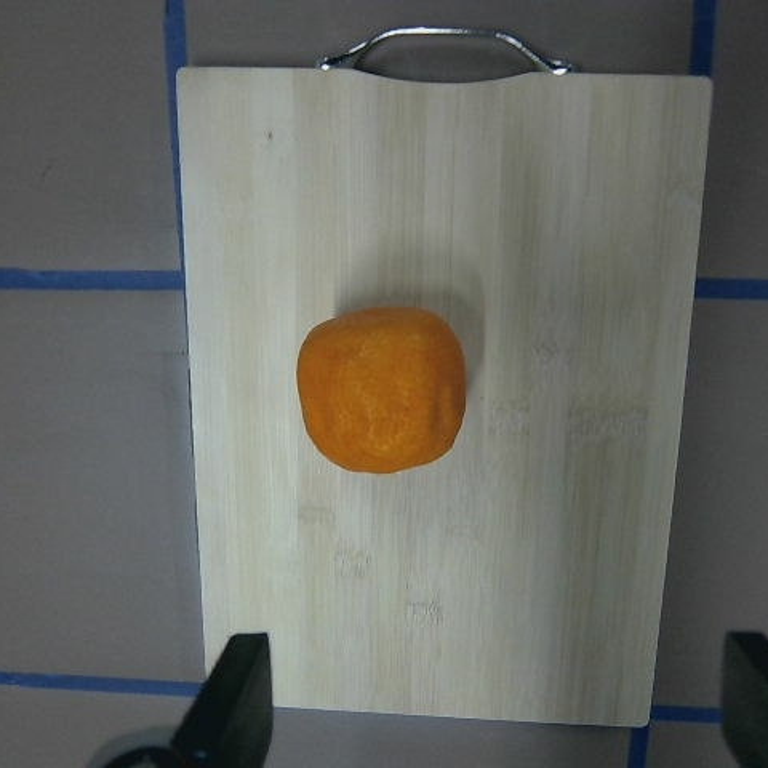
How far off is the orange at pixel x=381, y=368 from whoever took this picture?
It's about 0.301 m away.
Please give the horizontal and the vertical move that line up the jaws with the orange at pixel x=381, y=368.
It needs 0.034 m left and 0.049 m up.
